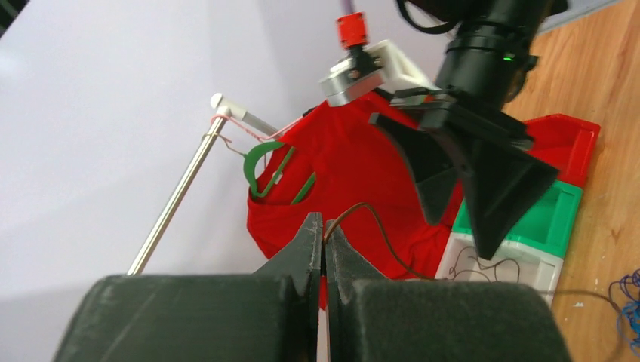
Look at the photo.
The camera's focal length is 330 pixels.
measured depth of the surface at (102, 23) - 632 millimetres
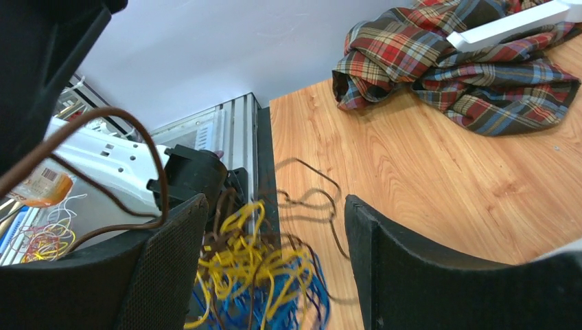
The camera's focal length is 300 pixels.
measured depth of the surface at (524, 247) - 300 millimetres
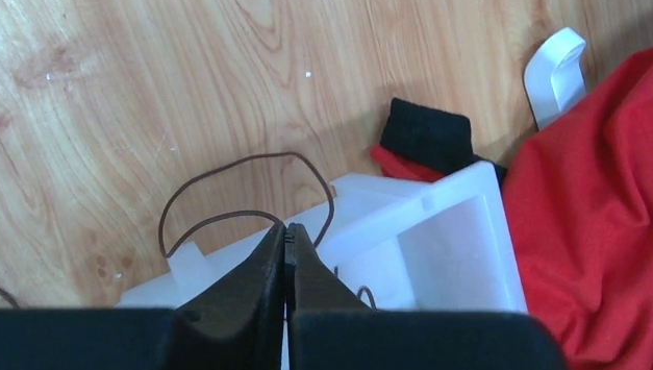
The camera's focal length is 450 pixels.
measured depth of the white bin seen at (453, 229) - 209 millimetres
